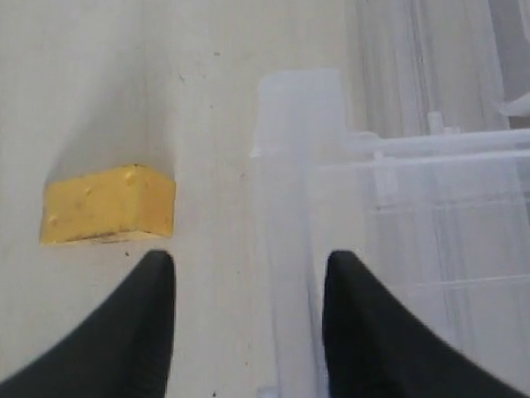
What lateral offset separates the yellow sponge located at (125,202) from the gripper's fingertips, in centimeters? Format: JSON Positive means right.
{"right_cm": -6.4}

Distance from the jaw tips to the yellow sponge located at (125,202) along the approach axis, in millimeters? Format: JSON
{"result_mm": 152}

